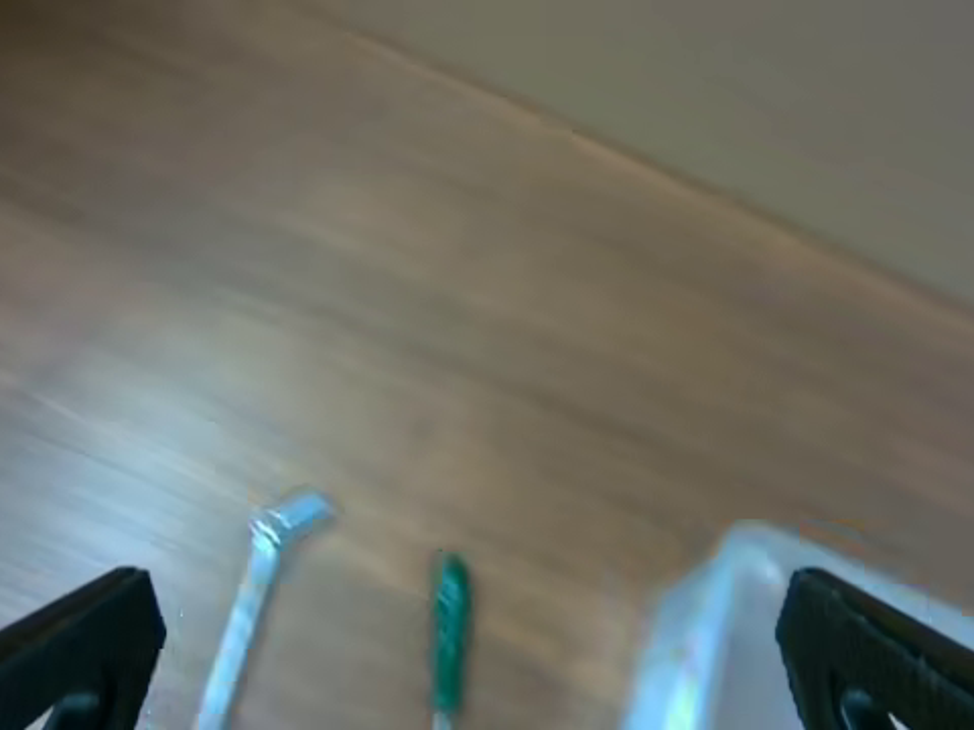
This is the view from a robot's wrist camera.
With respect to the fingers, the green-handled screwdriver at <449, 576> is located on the left.
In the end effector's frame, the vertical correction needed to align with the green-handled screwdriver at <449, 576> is 0.180 m down.
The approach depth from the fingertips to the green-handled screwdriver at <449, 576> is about 0.193 m.
